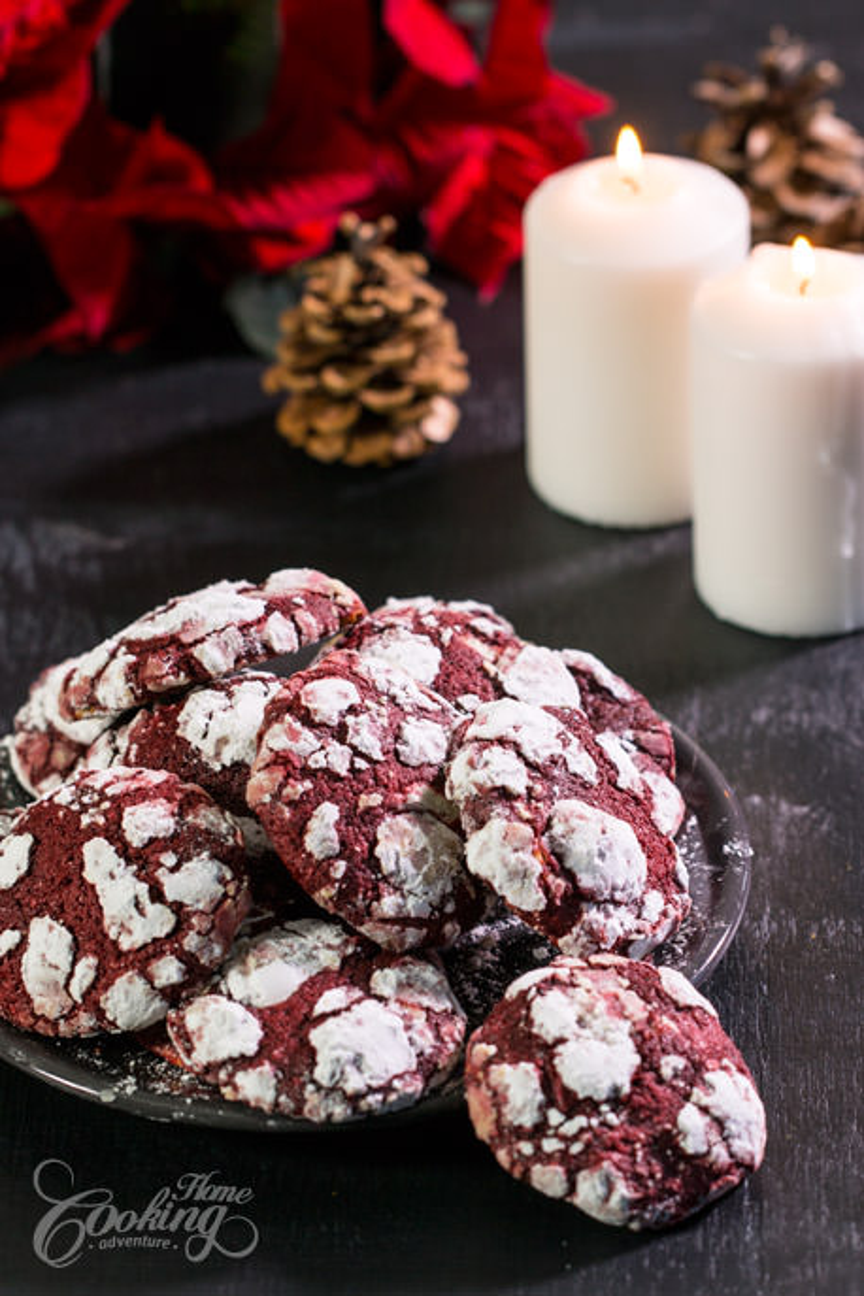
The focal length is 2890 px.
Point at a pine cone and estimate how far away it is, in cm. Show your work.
Pixel: (368, 355)
Endpoints: (365, 463), (370, 223)
Span in the image = √((370 - 365)² + (463 - 223)²) = 240 px
True span ≈ 6.0 cm
Depth = focal length × true span / span in the image = 2890 × 6.0 / 240 = 72.2 cm
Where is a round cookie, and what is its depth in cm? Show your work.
Pixel: (206, 640)
Endpoints: (59, 697), (346, 587)
Span in the image = √((346 - 59)² + (697 - 587)²) = 307 px
True span ≈ 5.9 cm
Depth = focal length × true span / span in the image = 2890 × 5.9 / 307 = 55.5 cm
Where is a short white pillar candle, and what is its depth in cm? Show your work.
Pixel: (619, 329)
Endpoints: (597, 521), (634, 136)
Span in the image = √((634 - 597)² + (521 - 136)²) = 387 px
True span ≈ 9.2 cm
Depth = focal length × true span / span in the image = 2890 × 9.2 / 387 = 68.7 cm
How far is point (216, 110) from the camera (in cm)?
78.8
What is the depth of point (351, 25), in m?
0.77
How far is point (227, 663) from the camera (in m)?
0.55
